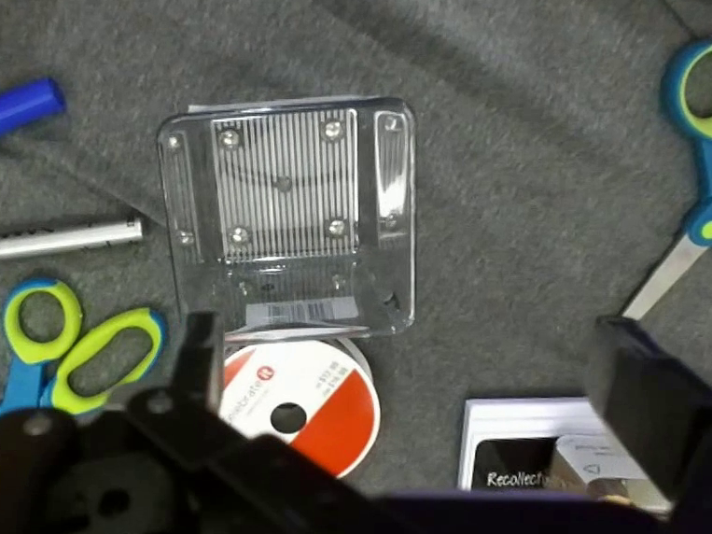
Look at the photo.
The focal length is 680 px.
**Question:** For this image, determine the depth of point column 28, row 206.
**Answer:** 0.34 m

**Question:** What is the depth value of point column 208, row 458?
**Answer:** 0.09 m

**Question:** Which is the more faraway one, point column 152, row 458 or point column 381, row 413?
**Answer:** Point column 381, row 413

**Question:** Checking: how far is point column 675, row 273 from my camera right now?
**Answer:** 0.39 m

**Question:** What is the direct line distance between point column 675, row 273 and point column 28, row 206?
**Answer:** 0.34 m

